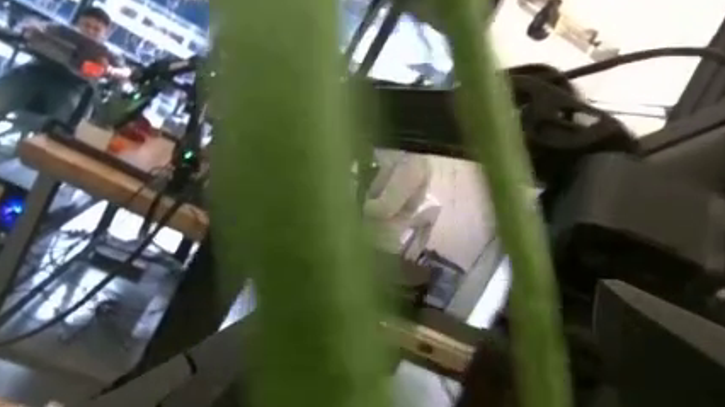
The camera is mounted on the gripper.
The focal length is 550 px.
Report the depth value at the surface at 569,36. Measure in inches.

approximately 175.5 in

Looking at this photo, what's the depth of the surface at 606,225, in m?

approximately 0.163 m

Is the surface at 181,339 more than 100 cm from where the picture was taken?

no

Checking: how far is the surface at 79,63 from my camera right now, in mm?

approximately 3609 mm

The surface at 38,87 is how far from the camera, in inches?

approximately 140.9 in

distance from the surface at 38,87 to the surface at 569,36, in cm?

approximately 388.3 cm

